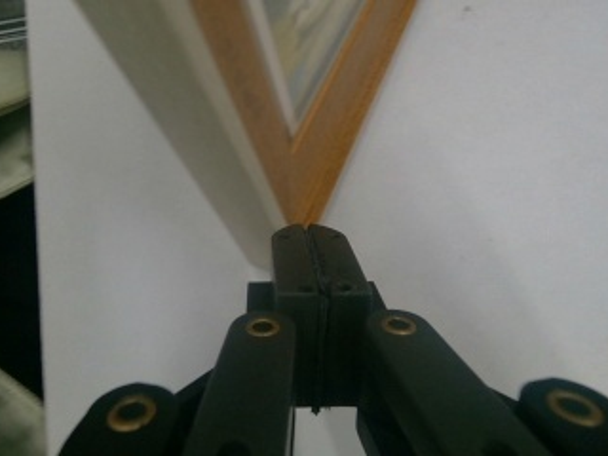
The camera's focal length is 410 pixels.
distance from the surface at (512, 232) to the surface at (232, 284)?

Best guess: 10.2 cm.

Give the depth of the surface at (232, 284) relative to the camera.

I'd estimate 13.8 cm.

How far from the surface at (118, 147) is the surface at (122, 289)?

My estimate is 6.0 cm.

Estimate the extra distance from the camera to the surface at (531, 59) compared with the surface at (122, 289).

Depth difference is 6.1 cm.

How far do you reckon the surface at (118, 130) is from the surface at (23, 145)?

I'd say 11.9 cm.

Pick the nearer of the surface at (118, 130) and the surface at (23, 145).

That's the surface at (118, 130).

What is the depth value of the surface at (512, 232)?

Looks like 15.5 cm.

